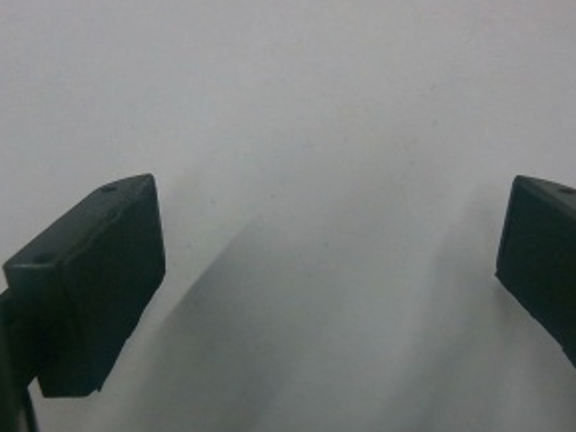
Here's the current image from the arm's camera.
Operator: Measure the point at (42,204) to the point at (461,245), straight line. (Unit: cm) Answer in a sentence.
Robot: The 3D distance between the point at (42,204) and the point at (461,245) comes to 11.4 cm.
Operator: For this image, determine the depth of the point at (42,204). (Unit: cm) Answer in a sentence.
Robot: Relative to the camera, the point at (42,204) sits at a depth of 12.4 cm.
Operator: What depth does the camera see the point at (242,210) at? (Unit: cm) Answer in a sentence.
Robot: The camera sees the point at (242,210) at a depth of 11.7 cm.
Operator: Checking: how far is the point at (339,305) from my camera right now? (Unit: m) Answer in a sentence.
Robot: The depth of the point at (339,305) is 0.103 m.
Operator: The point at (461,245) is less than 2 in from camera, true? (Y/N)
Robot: N
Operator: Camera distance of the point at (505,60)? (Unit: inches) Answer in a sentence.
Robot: Along the camera's viewing axis, the point at (505,60) is 5.2 in out.
